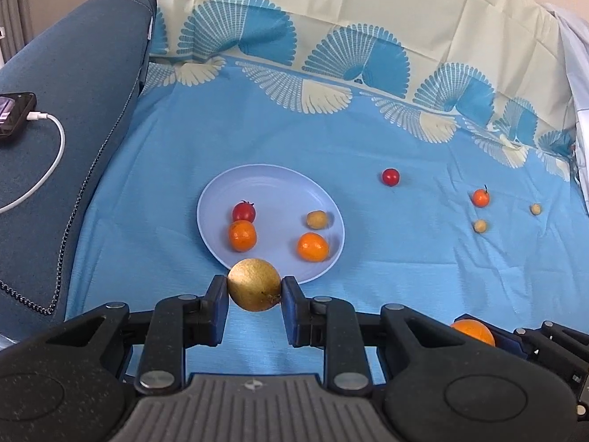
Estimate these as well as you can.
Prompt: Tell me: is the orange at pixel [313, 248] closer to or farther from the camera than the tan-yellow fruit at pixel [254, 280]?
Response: Farther

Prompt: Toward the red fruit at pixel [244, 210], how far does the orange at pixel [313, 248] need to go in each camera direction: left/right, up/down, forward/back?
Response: 8.6 centimetres left / 4.7 centimetres up / 2.0 centimetres forward

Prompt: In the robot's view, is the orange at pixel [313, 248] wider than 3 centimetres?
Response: Yes

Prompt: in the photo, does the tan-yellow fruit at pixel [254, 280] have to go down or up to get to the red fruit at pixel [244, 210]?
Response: Up

